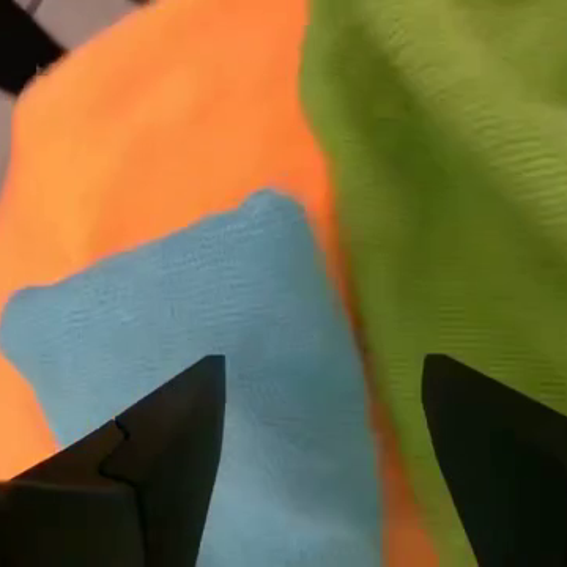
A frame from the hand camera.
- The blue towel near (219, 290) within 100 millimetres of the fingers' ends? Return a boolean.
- True
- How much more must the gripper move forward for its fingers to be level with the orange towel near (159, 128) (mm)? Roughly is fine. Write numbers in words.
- One hundred twenty-two millimetres
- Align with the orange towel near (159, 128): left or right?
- Left
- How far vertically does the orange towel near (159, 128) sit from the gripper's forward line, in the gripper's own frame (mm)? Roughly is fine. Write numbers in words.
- Up by forty-three millimetres
